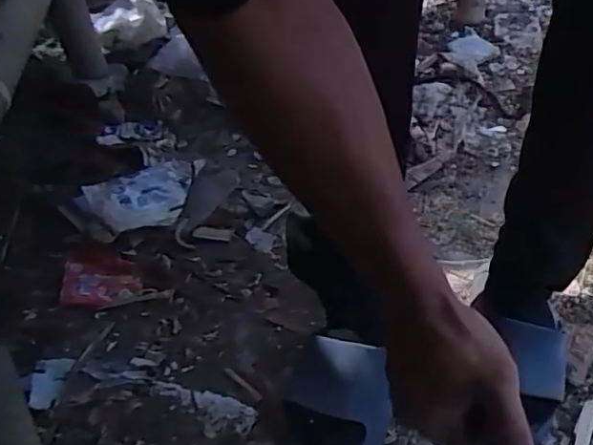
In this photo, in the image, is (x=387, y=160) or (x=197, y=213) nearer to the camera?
(x=387, y=160)

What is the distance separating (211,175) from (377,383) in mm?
542

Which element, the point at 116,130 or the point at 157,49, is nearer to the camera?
the point at 116,130

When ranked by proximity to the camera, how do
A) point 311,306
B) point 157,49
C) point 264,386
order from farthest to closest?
1. point 157,49
2. point 311,306
3. point 264,386

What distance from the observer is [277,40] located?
0.325 m

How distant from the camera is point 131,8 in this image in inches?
57.38

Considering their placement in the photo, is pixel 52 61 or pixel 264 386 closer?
pixel 264 386

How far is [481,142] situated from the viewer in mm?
1068

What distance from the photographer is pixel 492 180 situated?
3.246ft

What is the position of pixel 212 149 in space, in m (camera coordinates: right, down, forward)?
(-0.154, -0.138, 1.167)

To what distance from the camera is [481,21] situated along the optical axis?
55.51 inches

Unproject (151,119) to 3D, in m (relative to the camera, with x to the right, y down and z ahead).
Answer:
(-0.287, -0.208, 1.268)

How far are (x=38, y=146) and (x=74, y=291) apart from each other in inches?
17.38

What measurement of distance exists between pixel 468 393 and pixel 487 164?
2.404 ft

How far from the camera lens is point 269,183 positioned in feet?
3.484

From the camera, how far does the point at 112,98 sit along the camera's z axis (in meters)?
1.251

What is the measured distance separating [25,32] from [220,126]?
398 mm

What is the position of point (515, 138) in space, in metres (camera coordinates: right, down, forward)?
(0.411, -0.158, 1.066)

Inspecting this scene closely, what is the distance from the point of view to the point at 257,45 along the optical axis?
1.057ft

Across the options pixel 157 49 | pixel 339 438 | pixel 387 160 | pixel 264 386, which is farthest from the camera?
pixel 157 49

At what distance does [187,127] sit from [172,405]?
637mm

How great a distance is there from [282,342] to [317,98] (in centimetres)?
53.5

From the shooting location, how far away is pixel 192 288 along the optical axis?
91.2 centimetres
